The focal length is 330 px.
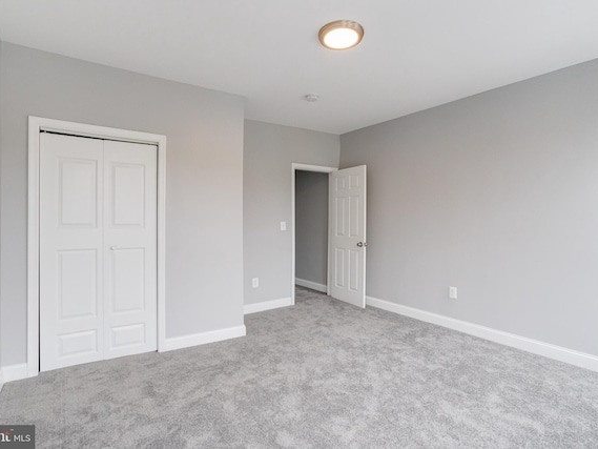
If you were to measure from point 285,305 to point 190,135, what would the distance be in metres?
2.65

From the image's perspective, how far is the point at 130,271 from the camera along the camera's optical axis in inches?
117

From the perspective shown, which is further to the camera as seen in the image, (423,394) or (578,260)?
(578,260)

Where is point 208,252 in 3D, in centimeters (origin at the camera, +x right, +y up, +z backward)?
(-92, -29, -335)

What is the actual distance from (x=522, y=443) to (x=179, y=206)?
3.10 metres

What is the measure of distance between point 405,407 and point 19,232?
3.11 m

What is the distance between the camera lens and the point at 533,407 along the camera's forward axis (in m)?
2.19

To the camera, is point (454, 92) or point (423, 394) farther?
point (454, 92)

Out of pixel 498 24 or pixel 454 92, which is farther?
pixel 454 92

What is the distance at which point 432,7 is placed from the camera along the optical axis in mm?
2056

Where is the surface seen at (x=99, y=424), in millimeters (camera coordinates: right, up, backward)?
(-1210, -1211, -1983)

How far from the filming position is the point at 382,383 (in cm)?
250

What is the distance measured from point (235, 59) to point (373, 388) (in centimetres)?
283

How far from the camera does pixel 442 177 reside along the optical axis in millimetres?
3862

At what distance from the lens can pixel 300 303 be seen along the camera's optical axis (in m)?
4.81

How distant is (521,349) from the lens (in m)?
3.15

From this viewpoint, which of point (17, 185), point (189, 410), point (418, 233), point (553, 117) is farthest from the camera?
point (418, 233)

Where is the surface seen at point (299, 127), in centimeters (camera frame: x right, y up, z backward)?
(0, 143, -484)

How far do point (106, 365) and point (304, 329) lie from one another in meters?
1.92

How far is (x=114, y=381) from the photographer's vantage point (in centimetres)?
251

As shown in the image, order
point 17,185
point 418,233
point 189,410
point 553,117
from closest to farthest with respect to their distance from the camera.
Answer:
point 189,410 < point 17,185 < point 553,117 < point 418,233

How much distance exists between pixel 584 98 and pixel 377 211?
2.45 m

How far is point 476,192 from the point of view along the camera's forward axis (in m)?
3.54
